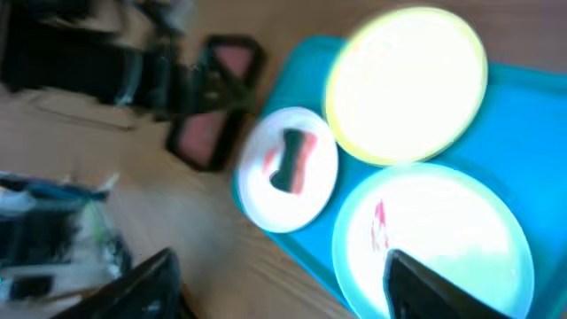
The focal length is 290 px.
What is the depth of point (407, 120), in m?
0.331
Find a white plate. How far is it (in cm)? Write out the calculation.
Location: (280, 211)
Opposite edges: (268, 230), (308, 110)
Size in the image = sqrt((308 - 268)^2 + (230 - 110)^2) = 126 px
True size: about 18.3 cm
Depth = focal length * true size / size in the image = 290 * 18.3 / 126 = 42.1 cm
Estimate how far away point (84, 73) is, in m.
0.249
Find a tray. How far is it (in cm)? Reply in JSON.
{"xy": [508, 151], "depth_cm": 27.1}
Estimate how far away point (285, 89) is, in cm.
46.9
